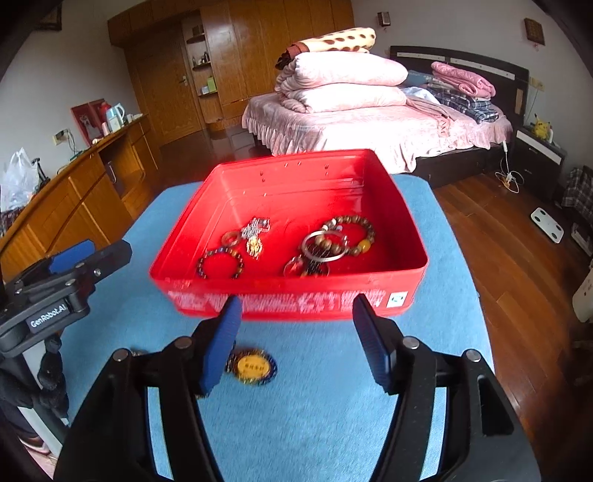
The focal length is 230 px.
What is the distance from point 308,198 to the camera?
34.9 centimetres

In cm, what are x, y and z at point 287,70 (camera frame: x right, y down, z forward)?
(-5.5, -91.2, 95.1)

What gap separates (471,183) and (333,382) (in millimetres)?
1681

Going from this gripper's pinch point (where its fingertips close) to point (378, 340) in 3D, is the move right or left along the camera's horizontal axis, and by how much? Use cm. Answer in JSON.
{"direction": "right", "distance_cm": 2.7}

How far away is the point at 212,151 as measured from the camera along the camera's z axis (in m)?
2.356

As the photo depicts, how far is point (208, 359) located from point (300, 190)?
32.3cm

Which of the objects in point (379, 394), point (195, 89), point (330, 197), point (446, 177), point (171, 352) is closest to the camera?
point (171, 352)

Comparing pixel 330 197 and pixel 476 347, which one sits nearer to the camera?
pixel 476 347

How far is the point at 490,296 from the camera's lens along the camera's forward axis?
26.05 inches

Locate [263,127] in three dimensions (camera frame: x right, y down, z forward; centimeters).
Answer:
(-24.4, -82.6, 147.1)

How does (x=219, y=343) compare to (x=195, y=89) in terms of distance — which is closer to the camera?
(x=219, y=343)

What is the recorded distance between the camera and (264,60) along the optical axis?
2426 millimetres

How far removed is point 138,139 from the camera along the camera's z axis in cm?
152.2

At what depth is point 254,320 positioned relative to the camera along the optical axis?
0.212m

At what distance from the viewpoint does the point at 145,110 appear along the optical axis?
262.6 cm

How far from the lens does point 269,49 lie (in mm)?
2327

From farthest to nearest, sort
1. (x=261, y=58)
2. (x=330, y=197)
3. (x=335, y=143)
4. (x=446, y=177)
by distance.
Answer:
(x=261, y=58), (x=446, y=177), (x=335, y=143), (x=330, y=197)

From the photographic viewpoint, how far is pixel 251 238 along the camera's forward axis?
28.9cm

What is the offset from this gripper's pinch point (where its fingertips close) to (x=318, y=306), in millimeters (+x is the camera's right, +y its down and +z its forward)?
(17, 17, 56)

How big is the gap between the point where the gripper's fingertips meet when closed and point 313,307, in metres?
0.060

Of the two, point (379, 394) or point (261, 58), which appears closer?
point (379, 394)

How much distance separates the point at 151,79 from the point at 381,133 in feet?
12.187

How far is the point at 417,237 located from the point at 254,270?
0.584 ft

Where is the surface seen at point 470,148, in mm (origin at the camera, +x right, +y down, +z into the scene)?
(1123, -613, 1060)

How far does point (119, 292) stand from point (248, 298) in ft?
0.799

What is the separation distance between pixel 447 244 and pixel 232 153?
2326 mm

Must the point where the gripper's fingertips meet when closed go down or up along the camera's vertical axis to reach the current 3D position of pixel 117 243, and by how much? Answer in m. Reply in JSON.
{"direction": "up", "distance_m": 0.036}
